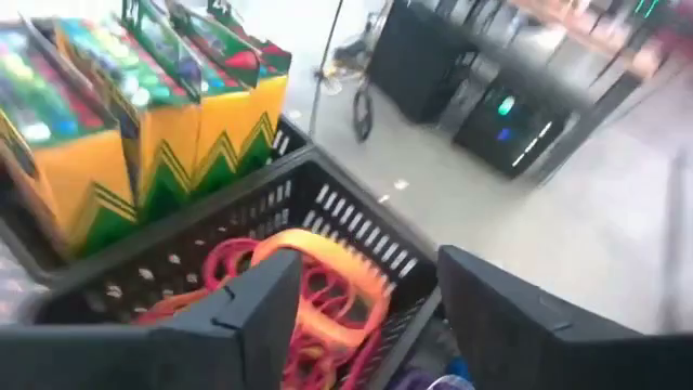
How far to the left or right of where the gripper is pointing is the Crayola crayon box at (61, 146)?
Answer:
Around 0.107 m to the left.
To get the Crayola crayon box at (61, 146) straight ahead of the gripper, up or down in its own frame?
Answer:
Shift up.
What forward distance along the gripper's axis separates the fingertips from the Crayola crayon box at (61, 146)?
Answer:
Roughly 0.021 m.
